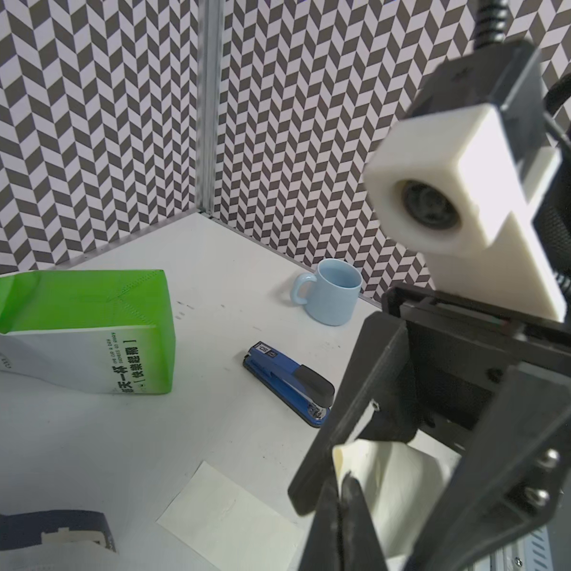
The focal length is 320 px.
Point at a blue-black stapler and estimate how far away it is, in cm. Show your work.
Pixel: (305, 391)
Edges: (278, 395), (304, 365)
Size in the image = sqrt((304 - 278)**2 + (395 - 365)**2) = 40 px
Physical size ~ 5.8 cm
Distance = focal length * physical size / size in the image = 320 * 5.8 / 40 = 46.4 cm
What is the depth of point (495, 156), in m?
0.08
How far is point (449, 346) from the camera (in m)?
0.13
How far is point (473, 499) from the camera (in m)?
0.10
